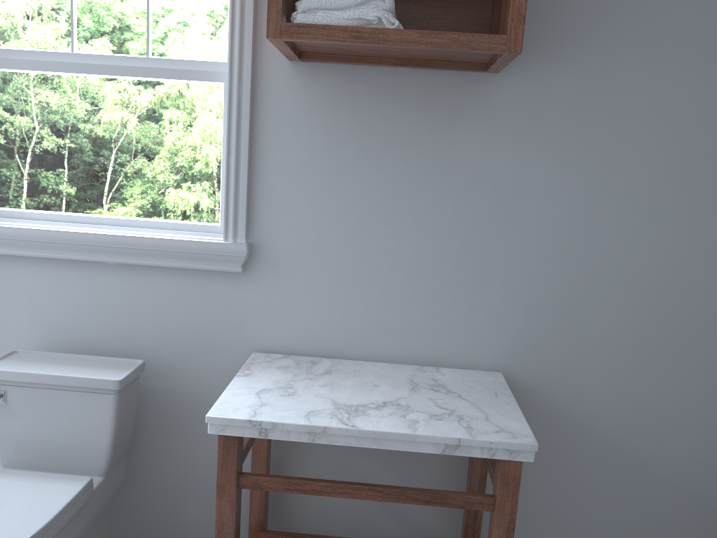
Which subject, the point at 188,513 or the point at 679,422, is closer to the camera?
the point at 679,422

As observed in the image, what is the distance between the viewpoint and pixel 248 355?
2.10m

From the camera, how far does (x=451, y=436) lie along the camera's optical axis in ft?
5.02

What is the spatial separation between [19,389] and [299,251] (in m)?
0.95

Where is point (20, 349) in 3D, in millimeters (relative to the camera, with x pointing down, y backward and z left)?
(267, -2051, 1116)

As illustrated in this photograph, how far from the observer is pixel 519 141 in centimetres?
193

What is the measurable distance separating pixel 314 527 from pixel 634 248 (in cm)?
144

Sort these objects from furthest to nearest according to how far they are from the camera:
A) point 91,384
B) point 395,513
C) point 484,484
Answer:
1. point 395,513
2. point 484,484
3. point 91,384

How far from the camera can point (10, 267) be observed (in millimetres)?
2095

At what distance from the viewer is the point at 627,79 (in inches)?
74.3

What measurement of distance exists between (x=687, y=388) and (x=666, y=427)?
148mm

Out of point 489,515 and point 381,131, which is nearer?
point 381,131

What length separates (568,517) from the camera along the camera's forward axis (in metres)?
2.13

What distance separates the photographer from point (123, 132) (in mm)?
13443

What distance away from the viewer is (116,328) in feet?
6.92

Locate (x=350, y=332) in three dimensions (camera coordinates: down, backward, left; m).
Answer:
(0.21, -2.07, 0.03)

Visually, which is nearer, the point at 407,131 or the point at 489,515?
the point at 407,131

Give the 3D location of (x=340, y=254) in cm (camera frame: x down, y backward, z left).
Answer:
(-5, -202, 6)

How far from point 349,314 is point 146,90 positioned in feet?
42.7

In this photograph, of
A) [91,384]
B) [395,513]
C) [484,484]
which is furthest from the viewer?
[395,513]

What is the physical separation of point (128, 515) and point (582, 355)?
66.2 inches

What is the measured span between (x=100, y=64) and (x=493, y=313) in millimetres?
1507

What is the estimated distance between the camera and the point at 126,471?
2.20 m
